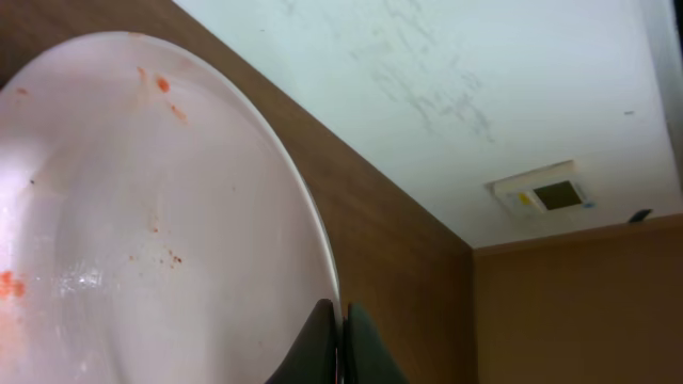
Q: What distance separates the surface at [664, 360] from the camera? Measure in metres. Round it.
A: 0.51m
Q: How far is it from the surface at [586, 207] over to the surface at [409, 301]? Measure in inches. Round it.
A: 14in
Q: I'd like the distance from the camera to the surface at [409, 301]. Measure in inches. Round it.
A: 22in
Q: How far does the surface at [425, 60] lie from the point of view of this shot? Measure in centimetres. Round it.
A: 41cm
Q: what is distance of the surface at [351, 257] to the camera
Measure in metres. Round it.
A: 0.49m
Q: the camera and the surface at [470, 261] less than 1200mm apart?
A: yep
